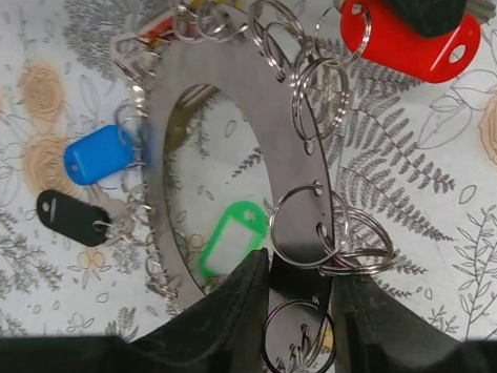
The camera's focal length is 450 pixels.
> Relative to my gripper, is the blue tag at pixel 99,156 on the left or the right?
left
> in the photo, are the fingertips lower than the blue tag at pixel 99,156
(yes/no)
yes
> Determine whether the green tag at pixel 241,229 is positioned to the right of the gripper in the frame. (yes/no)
no
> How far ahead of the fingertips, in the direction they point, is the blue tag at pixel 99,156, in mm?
about 79 mm
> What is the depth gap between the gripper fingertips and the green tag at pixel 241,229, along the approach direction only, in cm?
about 4.9 cm
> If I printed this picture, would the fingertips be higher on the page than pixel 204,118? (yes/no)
no
